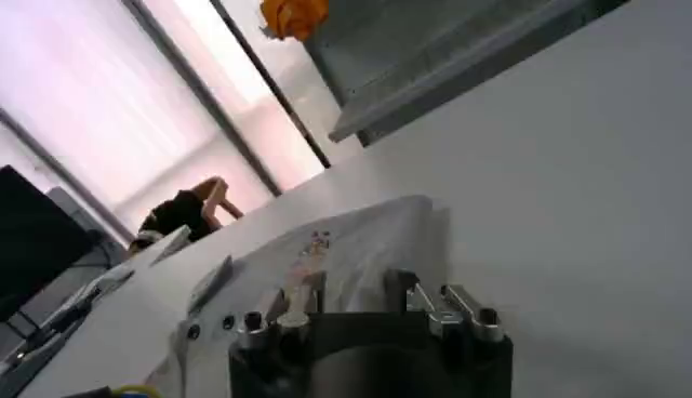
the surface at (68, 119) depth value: 208 cm
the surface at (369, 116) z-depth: 109 cm
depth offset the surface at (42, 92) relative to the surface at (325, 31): 66 cm
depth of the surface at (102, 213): 243 cm
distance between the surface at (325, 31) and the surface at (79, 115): 164 cm
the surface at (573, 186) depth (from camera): 24 cm
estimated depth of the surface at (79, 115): 205 cm
